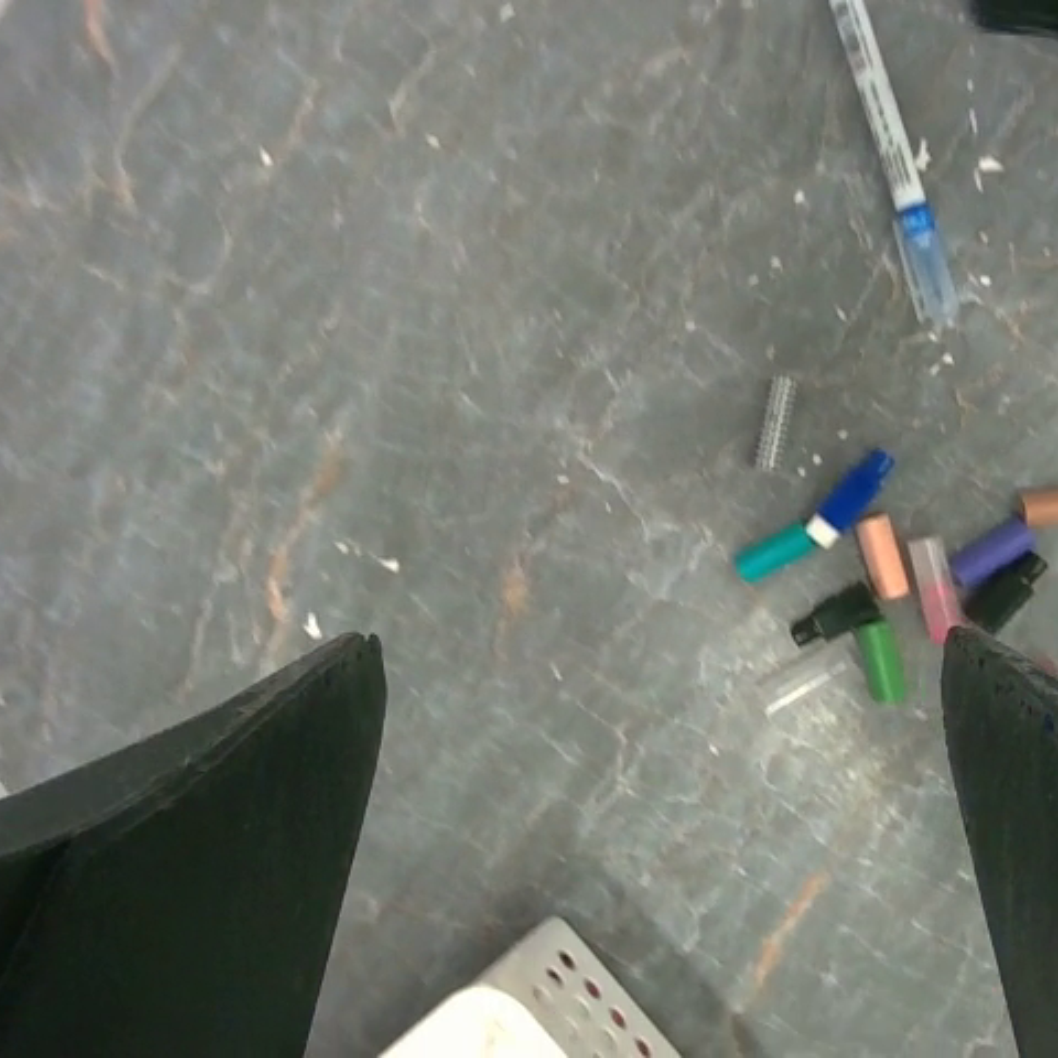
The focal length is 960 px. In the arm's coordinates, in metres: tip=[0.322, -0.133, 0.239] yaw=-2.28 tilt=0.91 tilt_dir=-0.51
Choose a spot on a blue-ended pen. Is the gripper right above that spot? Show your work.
Blue-ended pen: at (920, 236)
Spot straight below the gripper: (809, 578)
Gap right in the picture: about 0.044 m
Gap up in the picture: about 0.126 m
Picture right, in the arm's axes = (cos(yaw), sin(yaw)) = (cos(-2.28), sin(-2.28)) = (-0.651, -0.759)
Picture up, in the arm's axes = (-sin(yaw), cos(yaw)) = (0.759, -0.651)
Move = gap right * picture right + gap up * picture up = 0.044 * (-0.651, -0.759) + 0.126 * (0.759, -0.651) = (0.067, -0.115) m
Target = tip + move = (0.322, -0.133) + (0.067, -0.115) = (0.389, -0.248) m
Distance to move = sqrt(0.067^2 + (-0.115)^2) = 0.133 m
Lined up (within 0.02 m)? 0.133 >= 0.02, so no
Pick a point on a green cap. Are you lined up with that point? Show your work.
Green cap: at (873, 633)
Spot straight below the gripper: (809, 578)
Gap right in the picture: about 0.025 m
Gap up in the picture: about -0.020 m
Picture right, in the arm's axes = (cos(yaw), sin(yaw)) = (cos(-2.28), sin(-2.28)) = (-0.651, -0.759)
Picture up, in the arm's axes = (-sin(yaw), cos(yaw)) = (0.759, -0.651)
Move = gap right * picture right + gap up * picture up = 0.025 * (-0.651, -0.759) + (-0.020) * (0.759, -0.651) = (-0.031, -0.006) m
Target = tip + move = (0.322, -0.133) + (-0.031, -0.006) = (0.291, -0.139) m
Distance to move = sqrt((-0.031)^2 + (-0.006)^2) = 0.032 m
Lined up (within 0.02 m)? 0.032 >= 0.02, so no
